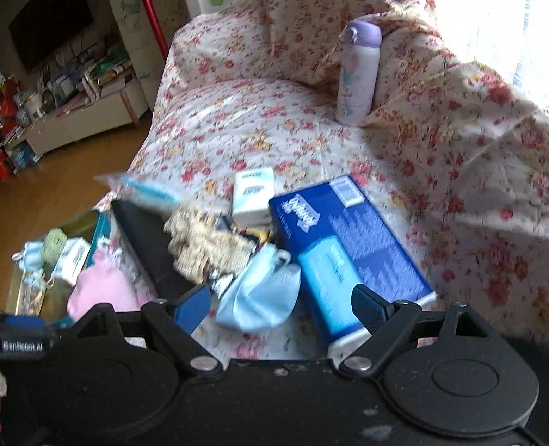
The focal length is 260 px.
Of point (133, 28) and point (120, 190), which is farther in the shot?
point (133, 28)

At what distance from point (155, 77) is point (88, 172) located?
0.733 meters

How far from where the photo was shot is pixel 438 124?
253 mm

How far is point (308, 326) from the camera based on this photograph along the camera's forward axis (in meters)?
0.239

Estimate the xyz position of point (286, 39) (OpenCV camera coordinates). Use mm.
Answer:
(28, -499, 588)

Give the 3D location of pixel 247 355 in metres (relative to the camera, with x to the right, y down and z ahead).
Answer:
(-0.026, 0.125, 0.224)

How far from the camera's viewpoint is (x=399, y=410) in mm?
38

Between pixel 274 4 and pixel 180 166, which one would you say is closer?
pixel 180 166

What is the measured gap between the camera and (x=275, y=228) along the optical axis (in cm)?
27.3

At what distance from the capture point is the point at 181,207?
0.860ft

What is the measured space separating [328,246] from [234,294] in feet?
0.292

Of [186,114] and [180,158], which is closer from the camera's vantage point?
[180,158]

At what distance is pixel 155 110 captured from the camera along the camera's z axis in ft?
2.339

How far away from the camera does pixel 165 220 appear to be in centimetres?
32.3

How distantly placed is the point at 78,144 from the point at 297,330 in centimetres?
229.5

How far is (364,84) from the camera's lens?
378 millimetres

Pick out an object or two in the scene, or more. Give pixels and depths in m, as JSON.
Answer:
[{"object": "lilac bottle", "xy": [359, 69], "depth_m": 0.360}, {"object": "small white pack", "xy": [253, 196], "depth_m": 0.315}, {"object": "crumpled blue mask", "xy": [258, 295], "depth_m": 0.201}, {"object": "black tray", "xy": [149, 246], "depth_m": 0.256}, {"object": "blue tissue box", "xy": [350, 246], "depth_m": 0.220}]

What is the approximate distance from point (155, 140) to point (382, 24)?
0.500 metres
